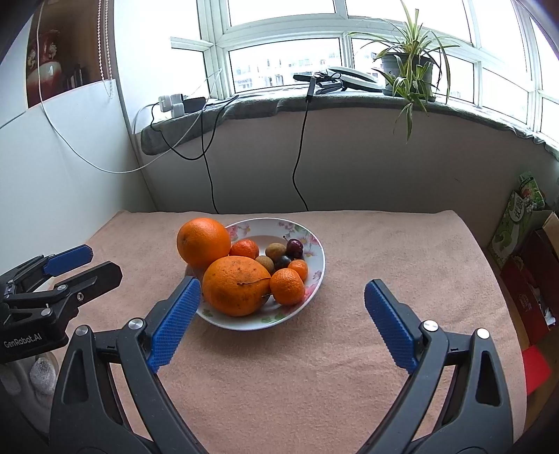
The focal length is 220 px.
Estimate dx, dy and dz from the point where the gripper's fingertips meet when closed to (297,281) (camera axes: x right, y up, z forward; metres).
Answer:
(0.014, -0.022, 0.070)

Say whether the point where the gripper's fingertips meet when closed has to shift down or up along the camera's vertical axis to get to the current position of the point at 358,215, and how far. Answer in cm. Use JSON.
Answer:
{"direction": "up", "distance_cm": 4.5}

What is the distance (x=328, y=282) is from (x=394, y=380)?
14.7 centimetres

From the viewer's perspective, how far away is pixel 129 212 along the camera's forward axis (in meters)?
0.48

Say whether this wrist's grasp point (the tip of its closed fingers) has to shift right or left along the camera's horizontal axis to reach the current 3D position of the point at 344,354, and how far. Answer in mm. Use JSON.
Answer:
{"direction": "right", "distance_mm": 61}

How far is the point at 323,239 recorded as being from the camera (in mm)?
321

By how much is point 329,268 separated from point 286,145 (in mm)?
296

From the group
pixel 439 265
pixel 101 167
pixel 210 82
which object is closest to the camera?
pixel 439 265

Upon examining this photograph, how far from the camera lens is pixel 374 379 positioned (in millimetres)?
146

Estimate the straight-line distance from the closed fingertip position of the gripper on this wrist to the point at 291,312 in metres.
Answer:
0.08

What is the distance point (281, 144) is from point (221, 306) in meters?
0.37

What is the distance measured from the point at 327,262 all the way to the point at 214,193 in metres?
0.39

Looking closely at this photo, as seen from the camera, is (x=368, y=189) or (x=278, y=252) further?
(x=368, y=189)

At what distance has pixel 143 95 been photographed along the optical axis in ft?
1.67

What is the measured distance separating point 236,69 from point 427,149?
3.728ft

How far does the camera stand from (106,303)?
0.24 m

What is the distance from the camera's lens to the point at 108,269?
106 millimetres

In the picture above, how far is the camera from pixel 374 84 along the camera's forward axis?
557mm

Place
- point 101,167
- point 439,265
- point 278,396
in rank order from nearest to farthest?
point 278,396
point 439,265
point 101,167

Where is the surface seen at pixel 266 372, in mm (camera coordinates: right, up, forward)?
(-15, -146, 169)

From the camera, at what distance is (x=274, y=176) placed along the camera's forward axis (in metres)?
0.50

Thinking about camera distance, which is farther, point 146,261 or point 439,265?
point 146,261

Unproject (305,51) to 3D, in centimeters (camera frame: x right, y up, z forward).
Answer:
(13.6, 93.1, 91.0)

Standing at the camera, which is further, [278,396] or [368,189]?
[368,189]

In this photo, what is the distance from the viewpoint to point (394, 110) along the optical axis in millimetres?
368

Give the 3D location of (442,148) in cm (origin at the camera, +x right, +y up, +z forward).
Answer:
(38.3, 17.2, 38.3)

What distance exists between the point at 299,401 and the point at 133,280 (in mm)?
309
